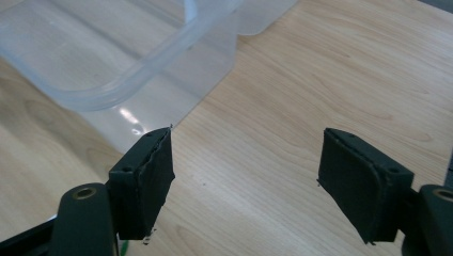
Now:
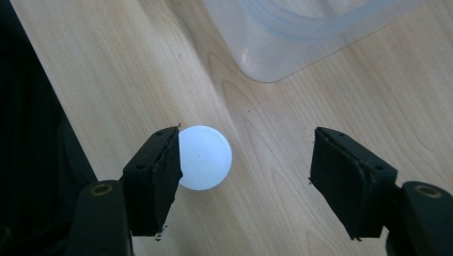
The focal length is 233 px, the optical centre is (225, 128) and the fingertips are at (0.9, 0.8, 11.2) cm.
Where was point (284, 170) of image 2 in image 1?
[189, 223]
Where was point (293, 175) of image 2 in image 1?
[201, 226]
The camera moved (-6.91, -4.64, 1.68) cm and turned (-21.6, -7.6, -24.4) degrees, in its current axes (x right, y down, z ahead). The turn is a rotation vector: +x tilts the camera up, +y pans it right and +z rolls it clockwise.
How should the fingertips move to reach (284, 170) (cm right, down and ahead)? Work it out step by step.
In image 1: (189, 223)
Lens distortion: small
Corrected for the turn = (189, 223) rotated by (21.6, 7.6, 24.4) degrees = (206, 117)
Disparity in x = 206 - 284 = -78 px
Pixels from centre = 206 - 225 = -19 px
Depth = (focal length * move right - pixels from centre * move ahead) / disparity = (233 * (-6.91) - (-19) * 1.68) / (-78) = (-1610.03 - (-31.92)) / (-78) = -1578.11 / (-78) = 20.2 cm
Right of the camera = (x - centre x) * depth / focal length = (284 - 225) * 20.2 / 233 = 5.1 cm
Down from the camera = (y - centre y) * depth / focal length = (170 - 128) * 20.2 / 233 = 3.6 cm
Offset = (right, down, depth) - fingertips = (5.1, 3.6, 20.2) - (0.9, 0.8, 11.2) = (4.2, 2.8, 9.0) cm
Is that point where the fingertips would close? no
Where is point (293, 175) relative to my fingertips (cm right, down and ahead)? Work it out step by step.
In image 1: (201, 226)
Lens distortion: small
Corrected for the turn = (201, 226) rotated by (21.6, 7.6, 24.4) degrees = (215, 124)
Disparity in x = 215 - 293 = -78 px
Pixels from centre = 215 - 225 = -10 px
Depth = (focal length * move right - pixels from centre * move ahead) / disparity = (233 * (-6.91) - (-10) * 1.68) / (-78) = (-1610.03 - (-16.8)) / (-78) = -1593.23 / (-78) = 20.4 cm
Right of the camera = (x - centre x) * depth / focal length = (293 - 225) * 20.4 / 233 = 6.0 cm
Down from the camera = (y - centre y) * depth / focal length = (175 - 128) * 20.4 / 233 = 4.1 cm
Offset = (right, down, depth) - fingertips = (6.0, 4.1, 20.4) - (0.9, 0.8, 11.2) = (5.1, 3.3, 9.2) cm
Is that point where the fingertips would close? no
